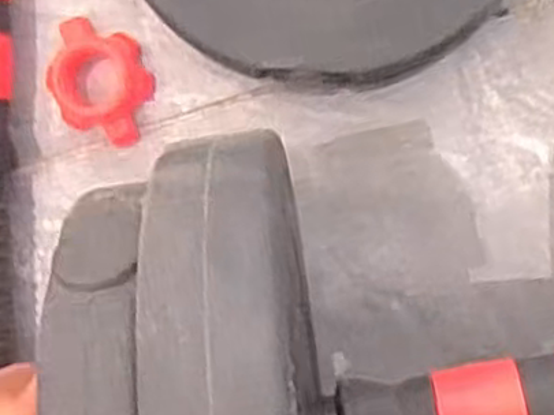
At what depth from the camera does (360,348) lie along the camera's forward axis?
1.317 feet

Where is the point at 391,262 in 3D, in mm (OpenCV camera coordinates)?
(47, 23, 404)

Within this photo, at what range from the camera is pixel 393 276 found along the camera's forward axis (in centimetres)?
40.3

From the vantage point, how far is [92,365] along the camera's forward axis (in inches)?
9.29

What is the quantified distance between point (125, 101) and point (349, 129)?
93 millimetres

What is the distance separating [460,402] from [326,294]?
0.12 m

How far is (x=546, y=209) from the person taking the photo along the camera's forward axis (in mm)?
397

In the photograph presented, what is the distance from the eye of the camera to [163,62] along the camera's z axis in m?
0.41

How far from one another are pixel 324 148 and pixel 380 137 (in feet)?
0.08

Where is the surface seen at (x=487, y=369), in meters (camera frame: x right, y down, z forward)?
(0.065, 0.050, 0.300)

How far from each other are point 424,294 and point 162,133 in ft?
0.42

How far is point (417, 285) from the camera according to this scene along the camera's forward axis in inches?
15.85

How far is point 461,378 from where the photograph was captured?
0.30 meters

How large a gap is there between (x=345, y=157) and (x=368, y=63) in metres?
0.05

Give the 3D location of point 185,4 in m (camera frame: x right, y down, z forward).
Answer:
(-0.036, -0.078, 0.376)

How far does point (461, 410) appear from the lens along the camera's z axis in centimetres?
29.3

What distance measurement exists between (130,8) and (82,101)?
0.04 metres

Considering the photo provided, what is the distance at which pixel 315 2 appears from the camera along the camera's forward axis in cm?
37.0
